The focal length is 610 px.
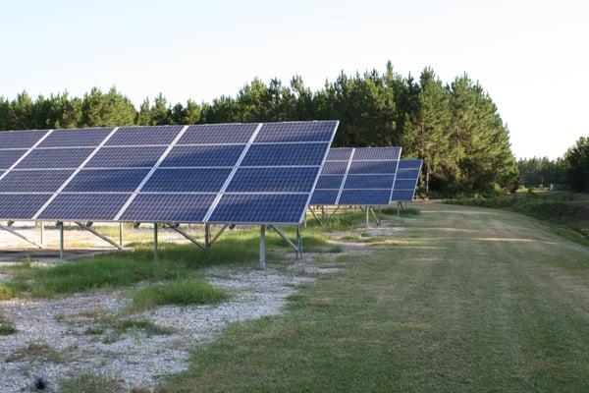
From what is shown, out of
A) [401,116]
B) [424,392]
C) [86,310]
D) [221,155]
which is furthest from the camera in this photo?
[401,116]

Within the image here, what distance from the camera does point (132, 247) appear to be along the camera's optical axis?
21.0 meters

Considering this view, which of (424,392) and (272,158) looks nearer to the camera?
(424,392)

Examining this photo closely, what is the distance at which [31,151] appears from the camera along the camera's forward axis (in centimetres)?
2127

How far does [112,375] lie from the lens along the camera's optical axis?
6.92 m

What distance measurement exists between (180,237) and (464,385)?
19648 mm

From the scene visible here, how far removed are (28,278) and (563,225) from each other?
41993mm

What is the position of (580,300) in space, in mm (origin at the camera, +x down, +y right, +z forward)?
(1965, 5430, 11547)

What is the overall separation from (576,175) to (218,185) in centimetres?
7247

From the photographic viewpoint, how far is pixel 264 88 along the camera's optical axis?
79.8 meters

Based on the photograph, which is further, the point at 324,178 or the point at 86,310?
the point at 324,178

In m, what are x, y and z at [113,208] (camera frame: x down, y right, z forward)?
(0.33, -4.88, 16.39)

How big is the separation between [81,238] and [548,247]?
18.2 meters

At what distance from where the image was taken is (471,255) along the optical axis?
62.5 ft

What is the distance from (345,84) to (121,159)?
2367 inches

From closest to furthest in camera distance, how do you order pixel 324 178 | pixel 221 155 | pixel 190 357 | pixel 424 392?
pixel 424 392, pixel 190 357, pixel 221 155, pixel 324 178

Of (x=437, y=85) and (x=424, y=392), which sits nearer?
(x=424, y=392)

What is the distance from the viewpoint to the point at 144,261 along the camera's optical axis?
15.6 meters

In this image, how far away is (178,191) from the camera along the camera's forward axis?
17.0 m

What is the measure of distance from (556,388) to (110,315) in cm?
680

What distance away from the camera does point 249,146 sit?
62.5ft

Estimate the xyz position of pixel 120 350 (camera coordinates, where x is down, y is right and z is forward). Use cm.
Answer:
(202, -230, 802)

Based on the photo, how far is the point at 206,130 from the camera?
20.7m
